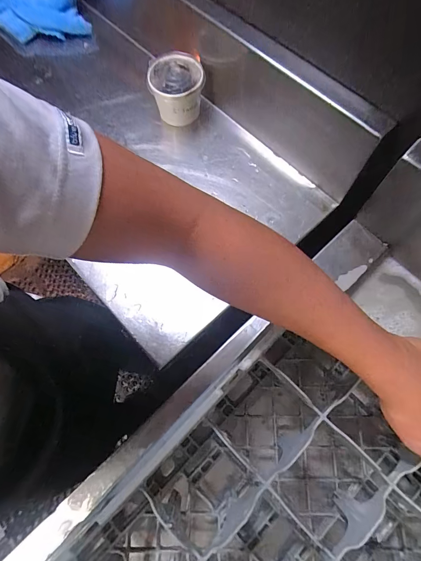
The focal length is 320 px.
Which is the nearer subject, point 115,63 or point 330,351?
point 330,351

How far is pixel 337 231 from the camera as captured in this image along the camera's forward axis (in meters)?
0.532

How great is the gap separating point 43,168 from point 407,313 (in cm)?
53.1

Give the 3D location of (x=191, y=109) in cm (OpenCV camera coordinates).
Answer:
(-3.5, -32.3, 60.3)

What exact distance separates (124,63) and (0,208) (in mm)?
713

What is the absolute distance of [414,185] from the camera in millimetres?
420

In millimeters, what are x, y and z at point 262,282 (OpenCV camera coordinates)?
(41, 2, 256)

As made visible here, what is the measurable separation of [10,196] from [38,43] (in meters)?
0.752

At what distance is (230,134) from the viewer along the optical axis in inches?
23.75

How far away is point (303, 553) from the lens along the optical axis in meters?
0.386

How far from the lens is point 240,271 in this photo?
25.4cm

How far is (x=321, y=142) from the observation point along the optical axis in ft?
1.638

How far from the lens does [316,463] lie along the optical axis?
0.441m

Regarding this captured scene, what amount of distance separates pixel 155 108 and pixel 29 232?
524 millimetres

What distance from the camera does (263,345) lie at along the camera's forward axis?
13.11 inches

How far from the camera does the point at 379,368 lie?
0.909 ft

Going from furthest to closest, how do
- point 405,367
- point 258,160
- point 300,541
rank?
point 258,160, point 300,541, point 405,367

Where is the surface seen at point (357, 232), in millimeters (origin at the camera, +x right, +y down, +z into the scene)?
(240, -78, 519)

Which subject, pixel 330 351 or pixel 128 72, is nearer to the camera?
pixel 330 351

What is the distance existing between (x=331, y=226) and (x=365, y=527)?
1.325 ft

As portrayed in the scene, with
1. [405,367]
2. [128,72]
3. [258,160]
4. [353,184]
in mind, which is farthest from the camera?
[128,72]

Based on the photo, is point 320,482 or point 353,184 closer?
point 320,482

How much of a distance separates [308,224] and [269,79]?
231mm
